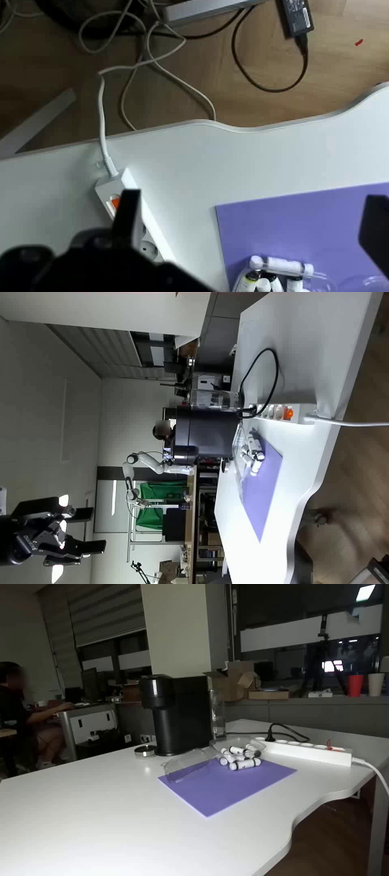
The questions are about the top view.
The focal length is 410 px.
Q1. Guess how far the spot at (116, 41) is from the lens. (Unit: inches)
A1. approximately 49.8 in

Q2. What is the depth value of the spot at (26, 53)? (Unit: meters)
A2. approximately 1.286 m

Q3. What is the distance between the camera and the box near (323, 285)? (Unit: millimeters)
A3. approximately 686 mm

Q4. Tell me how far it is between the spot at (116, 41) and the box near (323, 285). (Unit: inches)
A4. approximately 36.4 in

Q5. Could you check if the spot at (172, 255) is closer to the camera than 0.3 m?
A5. no

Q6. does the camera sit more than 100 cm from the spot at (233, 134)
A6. no

